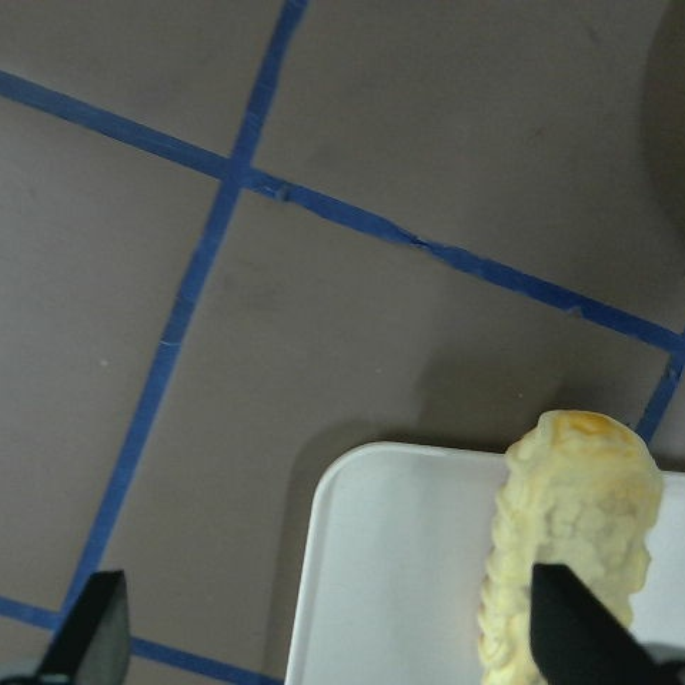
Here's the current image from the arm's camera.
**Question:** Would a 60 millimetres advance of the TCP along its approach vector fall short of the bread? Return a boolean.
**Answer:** true

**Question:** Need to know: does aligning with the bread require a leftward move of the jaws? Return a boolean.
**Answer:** false

